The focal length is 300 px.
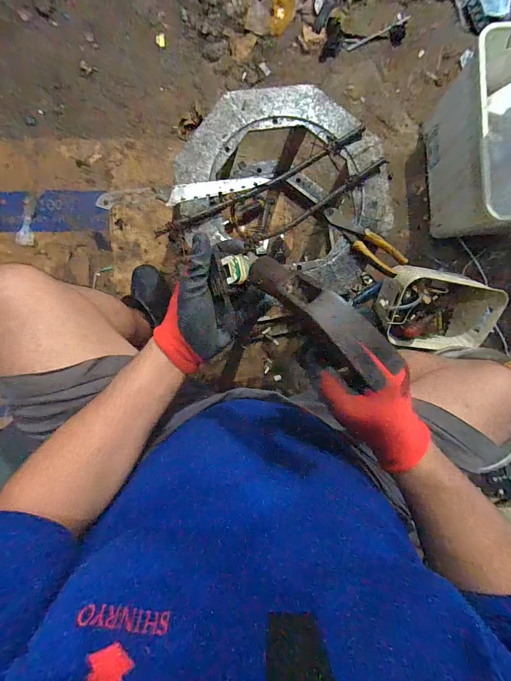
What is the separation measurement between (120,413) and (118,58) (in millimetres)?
1104

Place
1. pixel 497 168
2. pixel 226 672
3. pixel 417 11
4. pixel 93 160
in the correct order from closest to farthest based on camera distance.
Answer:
pixel 226 672, pixel 497 168, pixel 93 160, pixel 417 11

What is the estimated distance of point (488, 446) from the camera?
1.455 ft

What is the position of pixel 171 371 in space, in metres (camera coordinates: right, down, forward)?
(-0.098, 0.037, 0.351)

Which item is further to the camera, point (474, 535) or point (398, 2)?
point (398, 2)

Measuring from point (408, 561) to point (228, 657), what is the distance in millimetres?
193

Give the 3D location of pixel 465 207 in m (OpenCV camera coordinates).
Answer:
(0.565, -0.358, 0.811)

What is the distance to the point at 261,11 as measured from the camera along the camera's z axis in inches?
36.60

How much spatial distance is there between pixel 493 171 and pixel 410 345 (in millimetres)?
436

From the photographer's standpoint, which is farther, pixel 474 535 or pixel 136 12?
pixel 136 12

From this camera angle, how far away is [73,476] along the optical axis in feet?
0.966

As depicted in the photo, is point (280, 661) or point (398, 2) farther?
point (398, 2)

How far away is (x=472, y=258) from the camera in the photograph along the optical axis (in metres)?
0.920

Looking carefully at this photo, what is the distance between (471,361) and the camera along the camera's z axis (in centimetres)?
51.4

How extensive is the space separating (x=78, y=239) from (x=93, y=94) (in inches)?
16.89

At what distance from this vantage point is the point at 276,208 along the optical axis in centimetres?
90.1

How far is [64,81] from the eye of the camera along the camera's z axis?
0.860 meters

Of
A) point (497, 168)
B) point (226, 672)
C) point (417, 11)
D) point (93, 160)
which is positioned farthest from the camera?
point (417, 11)

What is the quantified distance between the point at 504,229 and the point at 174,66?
3.545 feet

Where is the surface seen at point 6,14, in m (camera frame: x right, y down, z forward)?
(-0.704, -0.919, 0.850)

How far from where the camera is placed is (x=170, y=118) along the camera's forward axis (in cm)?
88.7

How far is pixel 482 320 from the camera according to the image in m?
0.818

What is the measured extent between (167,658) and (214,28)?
1.400 meters
